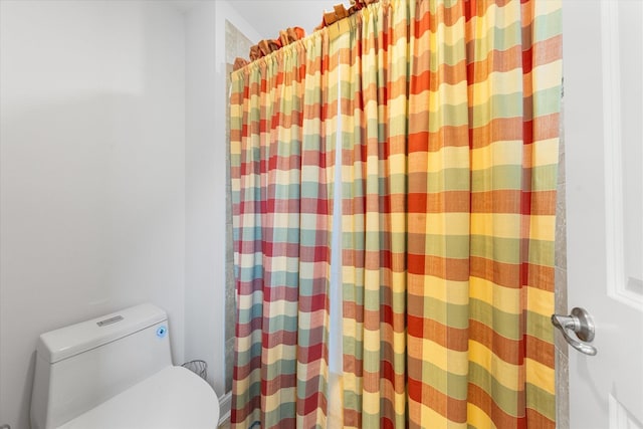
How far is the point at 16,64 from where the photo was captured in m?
0.82

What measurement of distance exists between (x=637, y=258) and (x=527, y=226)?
28 centimetres

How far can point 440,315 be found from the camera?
0.67 metres

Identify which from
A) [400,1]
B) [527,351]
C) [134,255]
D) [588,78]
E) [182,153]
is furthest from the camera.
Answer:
[182,153]

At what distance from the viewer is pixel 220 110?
4.18ft

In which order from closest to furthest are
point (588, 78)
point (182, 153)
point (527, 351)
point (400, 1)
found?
point (588, 78) < point (527, 351) < point (400, 1) < point (182, 153)

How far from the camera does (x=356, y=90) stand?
87cm

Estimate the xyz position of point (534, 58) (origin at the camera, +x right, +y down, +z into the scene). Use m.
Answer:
(0.55, -0.40, 0.59)

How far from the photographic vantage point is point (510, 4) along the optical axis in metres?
0.61

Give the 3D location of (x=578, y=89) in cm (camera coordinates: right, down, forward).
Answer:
(50, -24, 45)

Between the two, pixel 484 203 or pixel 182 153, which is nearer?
pixel 484 203

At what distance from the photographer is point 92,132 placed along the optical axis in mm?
999

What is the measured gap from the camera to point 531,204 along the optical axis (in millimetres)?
606

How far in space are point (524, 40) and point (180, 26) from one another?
1.66m

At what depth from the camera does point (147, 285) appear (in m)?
1.17

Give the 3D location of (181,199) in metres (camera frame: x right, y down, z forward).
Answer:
(-0.82, -0.09, 1.33)

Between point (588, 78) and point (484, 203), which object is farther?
point (484, 203)

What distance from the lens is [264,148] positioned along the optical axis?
1168 millimetres

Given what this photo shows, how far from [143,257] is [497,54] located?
1.62m

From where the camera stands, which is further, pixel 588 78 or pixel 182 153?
pixel 182 153

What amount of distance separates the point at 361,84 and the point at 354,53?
13cm

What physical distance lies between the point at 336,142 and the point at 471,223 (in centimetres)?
56

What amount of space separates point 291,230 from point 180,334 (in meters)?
0.96
